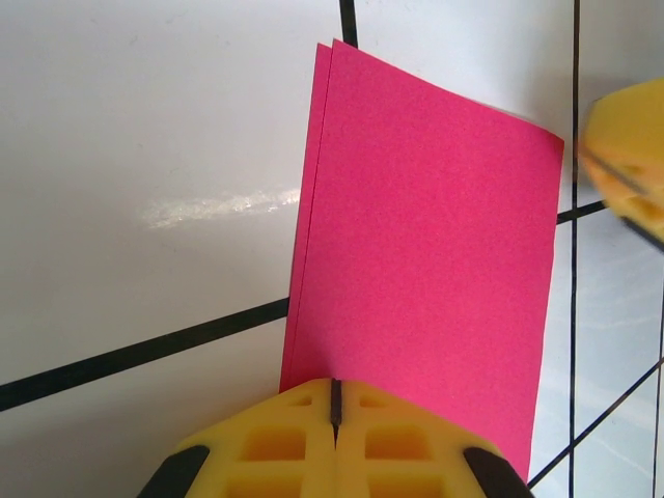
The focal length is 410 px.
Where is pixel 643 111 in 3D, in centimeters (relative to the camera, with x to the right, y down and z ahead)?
(7.8, -3.5, 10.1)

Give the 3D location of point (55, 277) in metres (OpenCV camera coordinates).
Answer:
(-0.043, 0.004, 0.063)

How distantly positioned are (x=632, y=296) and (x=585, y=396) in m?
0.056

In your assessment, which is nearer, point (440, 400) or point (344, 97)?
point (344, 97)

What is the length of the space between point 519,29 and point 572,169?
55 mm

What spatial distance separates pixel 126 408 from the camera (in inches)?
2.80

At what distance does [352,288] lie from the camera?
3.79 inches

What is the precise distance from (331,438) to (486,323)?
79 mm

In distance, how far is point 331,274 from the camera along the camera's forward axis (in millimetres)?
93

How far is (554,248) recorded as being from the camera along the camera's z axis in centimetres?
14.7

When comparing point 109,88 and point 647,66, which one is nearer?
point 109,88

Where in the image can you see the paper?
(424, 229)

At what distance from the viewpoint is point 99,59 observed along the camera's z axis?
0.063m

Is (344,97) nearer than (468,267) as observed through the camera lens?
Yes

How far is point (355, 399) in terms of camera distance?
81mm

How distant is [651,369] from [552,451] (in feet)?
0.335

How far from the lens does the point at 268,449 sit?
2.91 inches

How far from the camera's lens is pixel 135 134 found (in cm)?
6.7
